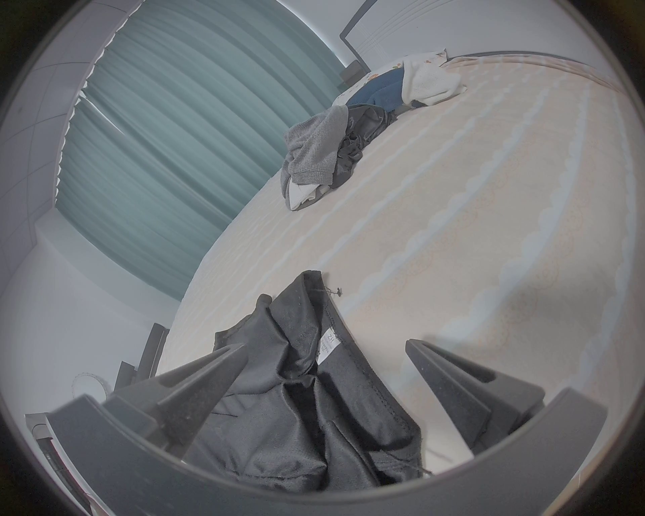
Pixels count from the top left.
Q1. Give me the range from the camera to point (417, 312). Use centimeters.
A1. In this image, the depth of point (417, 312) is roughly 11.2 centimeters.

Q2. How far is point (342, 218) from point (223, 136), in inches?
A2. The estimated distance from point (223, 136) to point (342, 218) is 60.8 inches.

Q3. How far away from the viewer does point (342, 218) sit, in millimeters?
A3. From the lens, point (342, 218) is about 241 millimeters away.

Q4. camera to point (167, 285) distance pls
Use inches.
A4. Measured from the camera, point (167, 285) is 73.7 inches away.

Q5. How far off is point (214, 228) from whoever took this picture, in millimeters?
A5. The range from the camera to point (214, 228) is 1606 millimeters.

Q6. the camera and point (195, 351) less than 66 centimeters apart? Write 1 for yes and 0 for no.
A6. 1

